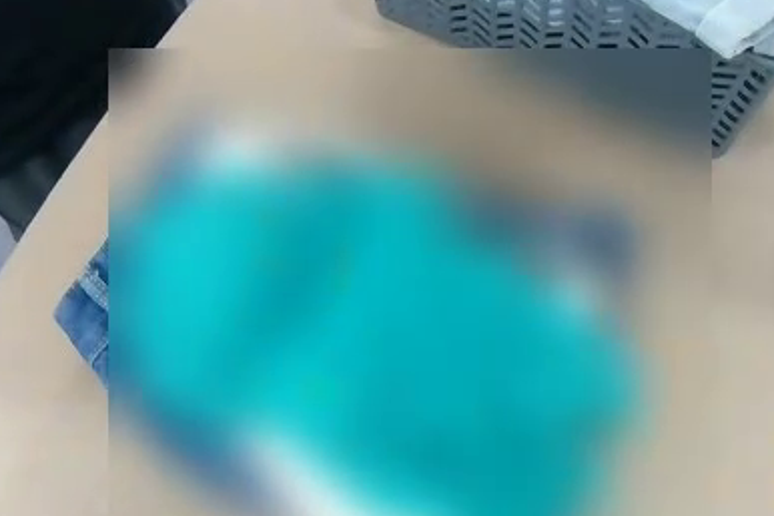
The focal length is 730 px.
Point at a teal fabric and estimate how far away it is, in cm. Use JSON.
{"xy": [323, 300], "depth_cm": 9.8}
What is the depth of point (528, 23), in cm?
41.6
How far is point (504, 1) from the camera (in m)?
0.407
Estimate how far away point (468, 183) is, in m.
0.096
